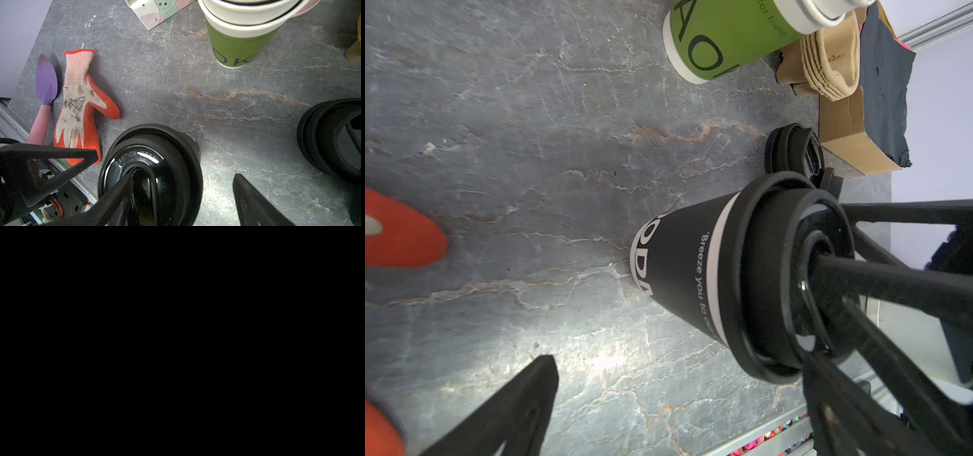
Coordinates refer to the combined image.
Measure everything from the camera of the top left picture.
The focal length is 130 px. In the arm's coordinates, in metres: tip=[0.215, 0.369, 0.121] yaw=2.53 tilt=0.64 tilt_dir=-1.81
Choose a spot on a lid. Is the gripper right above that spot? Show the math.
Lid: at (152, 166)
Going straight down, the gripper lands at: (199, 153)
Gap right in the picture ≈ -0.016 m
Gap up in the picture ≈ 0.014 m (measured in the arm's xy plane; from this camera angle, the point appears below the landing spot)
Picture right, in the arm's axes = (cos(yaw), sin(yaw)) = (cos(2.53), sin(2.53)) = (-0.819, 0.574)
Picture up, in the arm's axes = (-sin(yaw), cos(yaw)) = (-0.574, -0.819)
Move = gap right × picture right + gap up × picture up = -0.016 × (-0.819, 0.574) + 0.014 × (-0.574, -0.819) = (0.005, -0.021) m
Goal = tip + move = (0.215, 0.369) + (0.005, -0.021) = (0.220, 0.348) m
Distance to move = √(0.005² + (-0.021)²) = 0.022 m
Lined up (within 0.02 m)? 0.022 ≥ 0.02, so no
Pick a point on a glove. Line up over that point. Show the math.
Glove: at (78, 109)
Going straight down, the gripper lands at: (199, 153)
Gap right in the picture ≈ -0.232 m
Gap up in the picture ≈ 0.067 m
Picture right, in the arm's axes = (cos(yaw), sin(yaw)) = (cos(2.53), sin(2.53)) = (-0.819, 0.574)
Picture up, in the arm's axes = (-sin(yaw), cos(yaw)) = (-0.574, -0.819)
Move = gap right × picture right + gap up × picture up = -0.232 × (-0.819, 0.574) + 0.067 × (-0.574, -0.819) = (0.152, -0.188) m
Goal = tip + move = (0.215, 0.369) + (0.152, -0.188) = (0.367, 0.181) m
Distance to move = √(0.152² + (-0.188)²) = 0.242 m
Lined up before the move (within 0.02 m)? 0.242 ≥ 0.02, so no
